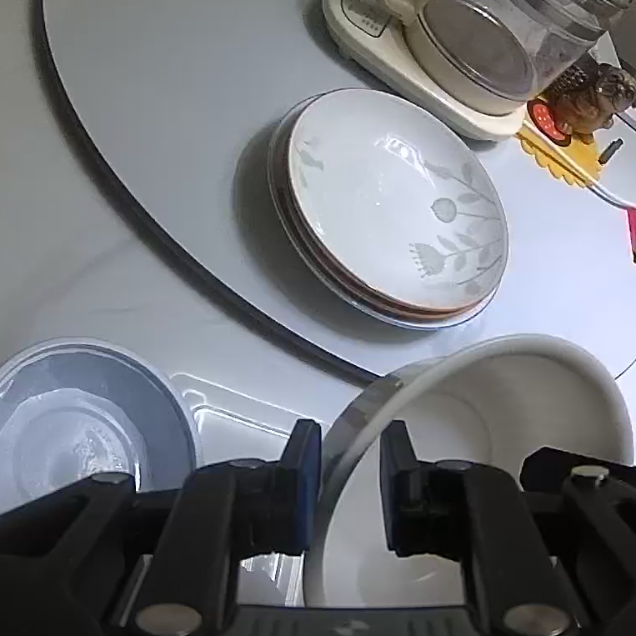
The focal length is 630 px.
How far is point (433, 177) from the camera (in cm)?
49.6
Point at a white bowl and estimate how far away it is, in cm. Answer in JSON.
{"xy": [398, 201], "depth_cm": 47.0}
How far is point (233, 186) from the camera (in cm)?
43.3
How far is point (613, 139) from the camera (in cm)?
78.0
